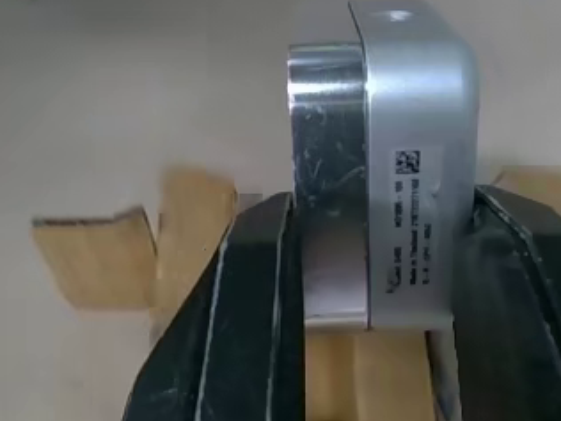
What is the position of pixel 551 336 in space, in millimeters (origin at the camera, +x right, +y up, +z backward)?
(25, -12, -64)

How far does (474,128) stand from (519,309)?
0.026m

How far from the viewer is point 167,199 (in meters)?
0.152

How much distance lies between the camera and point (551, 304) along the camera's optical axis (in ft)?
0.215

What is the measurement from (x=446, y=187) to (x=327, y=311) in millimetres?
24

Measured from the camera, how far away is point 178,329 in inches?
2.68

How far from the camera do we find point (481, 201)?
87 millimetres

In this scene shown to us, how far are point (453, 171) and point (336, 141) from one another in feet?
0.049

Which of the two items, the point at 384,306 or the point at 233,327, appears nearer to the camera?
the point at 233,327

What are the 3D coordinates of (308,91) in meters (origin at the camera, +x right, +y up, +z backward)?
(0.003, 0.014, -0.084)

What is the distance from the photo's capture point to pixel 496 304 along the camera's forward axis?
0.234 feet

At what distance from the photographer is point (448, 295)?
0.093 metres

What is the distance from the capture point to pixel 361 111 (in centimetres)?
8.3

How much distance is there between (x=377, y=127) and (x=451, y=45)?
0.014 metres

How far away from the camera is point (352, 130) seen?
8.4 cm

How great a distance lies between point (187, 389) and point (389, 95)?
41 millimetres

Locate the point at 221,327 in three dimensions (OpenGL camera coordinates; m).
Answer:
(-0.006, -0.011, -0.067)

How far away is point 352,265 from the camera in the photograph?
0.302 feet
